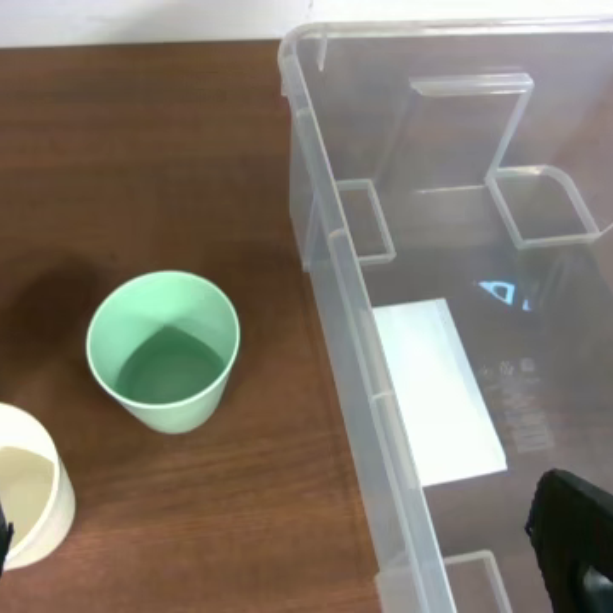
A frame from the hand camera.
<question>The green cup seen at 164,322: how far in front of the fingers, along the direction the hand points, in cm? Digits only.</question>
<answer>22.7</answer>
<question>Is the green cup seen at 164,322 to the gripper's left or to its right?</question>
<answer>left</answer>
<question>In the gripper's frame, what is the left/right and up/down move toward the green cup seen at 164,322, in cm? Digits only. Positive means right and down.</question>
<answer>[-6.6, 8.4]</answer>
